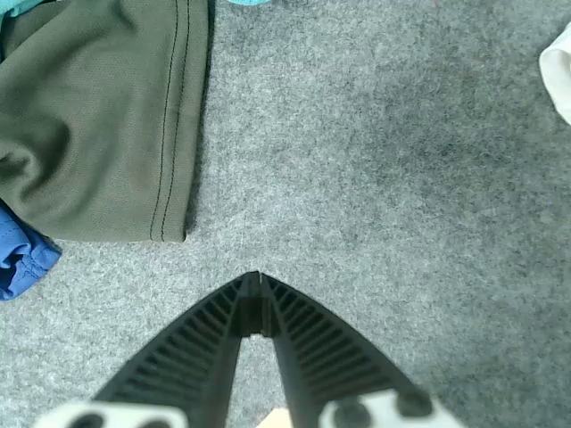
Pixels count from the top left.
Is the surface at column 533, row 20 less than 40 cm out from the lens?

yes

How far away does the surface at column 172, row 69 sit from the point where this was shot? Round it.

22 cm

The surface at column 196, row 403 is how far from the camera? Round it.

8 cm

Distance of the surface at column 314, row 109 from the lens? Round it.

23 cm

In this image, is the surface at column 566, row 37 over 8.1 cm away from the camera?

yes

